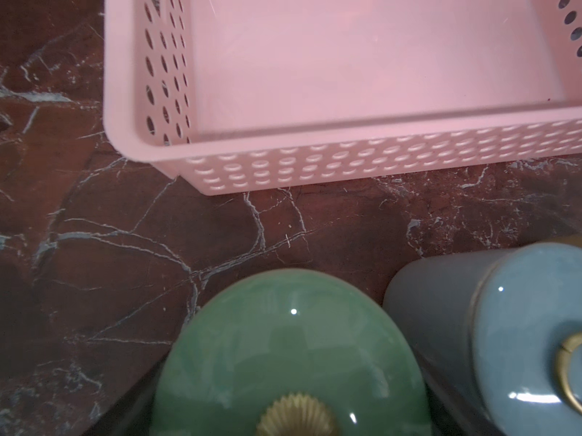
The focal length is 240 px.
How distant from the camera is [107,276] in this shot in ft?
0.54

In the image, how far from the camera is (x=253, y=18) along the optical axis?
206 mm

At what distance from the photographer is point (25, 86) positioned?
0.608 feet

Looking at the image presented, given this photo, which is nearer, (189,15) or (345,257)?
(345,257)

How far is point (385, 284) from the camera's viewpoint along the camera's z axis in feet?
0.58

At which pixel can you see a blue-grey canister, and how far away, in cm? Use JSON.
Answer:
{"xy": [527, 321], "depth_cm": 8.6}

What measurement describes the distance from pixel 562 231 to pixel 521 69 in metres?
0.14

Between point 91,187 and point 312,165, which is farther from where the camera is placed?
point 91,187

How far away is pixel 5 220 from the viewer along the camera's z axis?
167 mm

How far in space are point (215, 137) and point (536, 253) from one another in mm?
191

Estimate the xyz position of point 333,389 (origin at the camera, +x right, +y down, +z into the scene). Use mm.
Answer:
(11, 43, 65)

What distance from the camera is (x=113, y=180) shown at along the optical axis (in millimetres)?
177

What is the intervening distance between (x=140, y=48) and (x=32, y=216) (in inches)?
5.64

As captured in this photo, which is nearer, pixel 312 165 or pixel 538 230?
pixel 312 165

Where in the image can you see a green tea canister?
(282,340)

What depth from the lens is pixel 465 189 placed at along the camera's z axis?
0.637 feet

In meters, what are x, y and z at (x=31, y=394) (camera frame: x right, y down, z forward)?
(-0.160, 0.101, 0.149)

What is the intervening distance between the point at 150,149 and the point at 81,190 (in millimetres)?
122

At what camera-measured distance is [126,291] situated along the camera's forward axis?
16.4 centimetres
